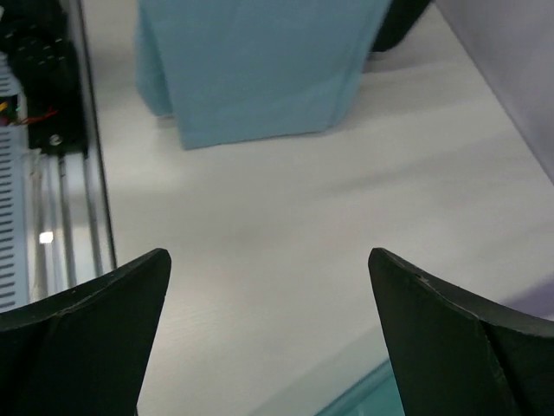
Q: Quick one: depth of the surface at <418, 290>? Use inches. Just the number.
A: 4
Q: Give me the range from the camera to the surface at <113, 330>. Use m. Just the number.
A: 0.10
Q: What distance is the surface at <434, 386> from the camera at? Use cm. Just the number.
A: 9
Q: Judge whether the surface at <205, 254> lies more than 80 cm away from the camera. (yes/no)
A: no
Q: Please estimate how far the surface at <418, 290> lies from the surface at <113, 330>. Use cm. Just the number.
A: 9
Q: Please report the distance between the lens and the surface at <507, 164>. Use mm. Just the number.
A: 583
